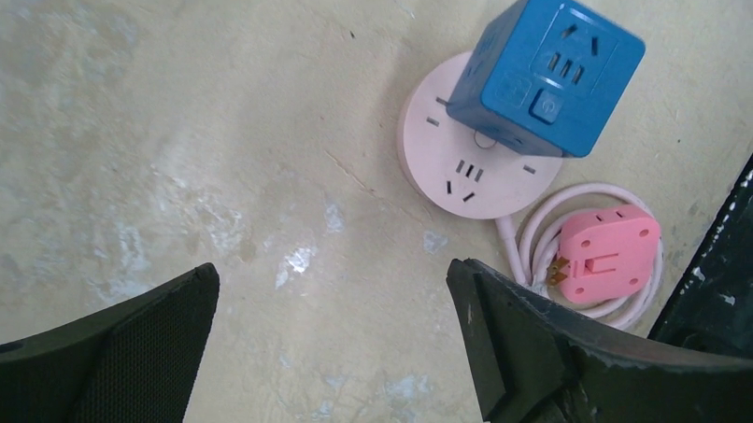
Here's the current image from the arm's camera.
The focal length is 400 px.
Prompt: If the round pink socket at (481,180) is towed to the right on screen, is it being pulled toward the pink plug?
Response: yes

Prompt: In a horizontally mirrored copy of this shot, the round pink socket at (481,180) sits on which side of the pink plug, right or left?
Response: right

